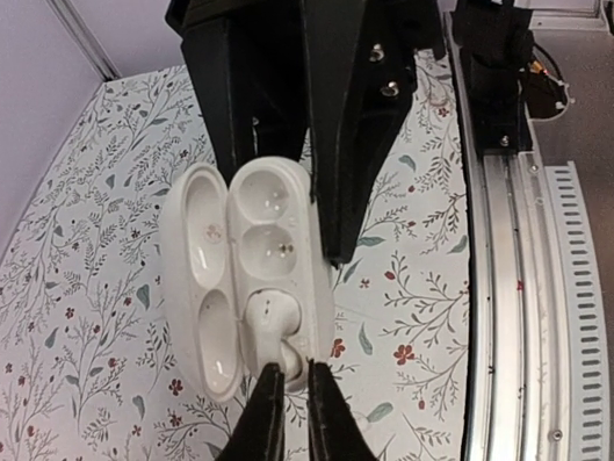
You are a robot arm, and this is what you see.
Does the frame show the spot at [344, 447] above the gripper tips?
No.
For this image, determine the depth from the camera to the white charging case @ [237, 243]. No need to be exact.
The estimated depth of the white charging case @ [237, 243] from the camera is 0.10 m.
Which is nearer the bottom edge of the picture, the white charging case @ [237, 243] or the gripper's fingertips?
The gripper's fingertips are nearer the bottom of the picture than the white charging case @ [237, 243].
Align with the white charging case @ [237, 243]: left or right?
Horizontally, the white charging case @ [237, 243] is offset from the gripper to the left.
